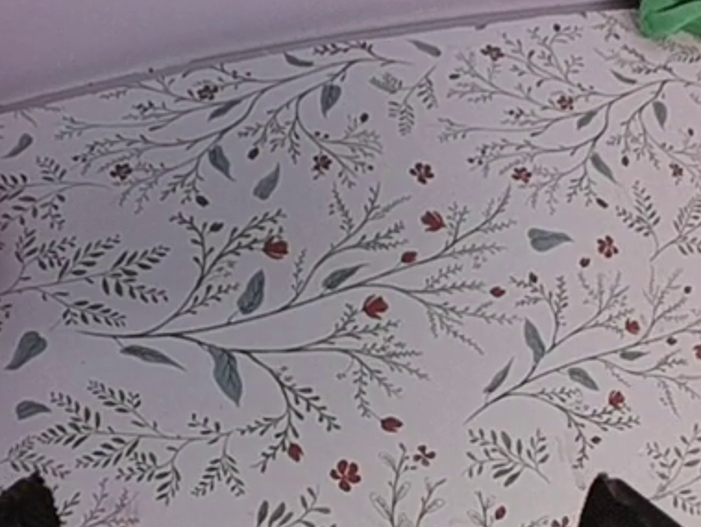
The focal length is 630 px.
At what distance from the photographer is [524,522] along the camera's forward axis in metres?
0.33

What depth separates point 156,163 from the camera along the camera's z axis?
428 mm

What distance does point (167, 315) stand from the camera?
0.38 meters

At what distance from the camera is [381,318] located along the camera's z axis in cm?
38.6

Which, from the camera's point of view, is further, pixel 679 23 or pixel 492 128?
pixel 679 23

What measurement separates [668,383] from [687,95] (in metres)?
0.27

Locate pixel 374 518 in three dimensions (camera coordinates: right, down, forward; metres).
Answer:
(0.014, 0.141, 0.331)

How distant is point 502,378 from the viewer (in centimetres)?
37.3

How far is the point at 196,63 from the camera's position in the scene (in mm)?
474

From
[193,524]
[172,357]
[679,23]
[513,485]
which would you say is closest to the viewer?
[193,524]

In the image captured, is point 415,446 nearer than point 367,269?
Yes

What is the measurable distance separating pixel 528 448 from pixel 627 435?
0.221 ft

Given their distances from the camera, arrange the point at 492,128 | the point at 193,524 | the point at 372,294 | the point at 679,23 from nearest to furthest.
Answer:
the point at 193,524 → the point at 372,294 → the point at 492,128 → the point at 679,23

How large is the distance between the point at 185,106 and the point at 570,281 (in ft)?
1.00

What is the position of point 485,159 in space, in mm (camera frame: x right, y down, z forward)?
(98, -74, 446)

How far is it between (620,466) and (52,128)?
0.46 meters

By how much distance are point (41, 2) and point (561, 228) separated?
16.05 inches

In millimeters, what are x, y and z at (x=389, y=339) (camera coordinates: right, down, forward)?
(24, 46, 380)

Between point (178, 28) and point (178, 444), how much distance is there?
0.31 metres

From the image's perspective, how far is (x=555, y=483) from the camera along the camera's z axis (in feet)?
1.13

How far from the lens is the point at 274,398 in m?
0.36

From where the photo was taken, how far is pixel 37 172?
0.42 meters

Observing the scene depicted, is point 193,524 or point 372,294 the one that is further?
point 372,294
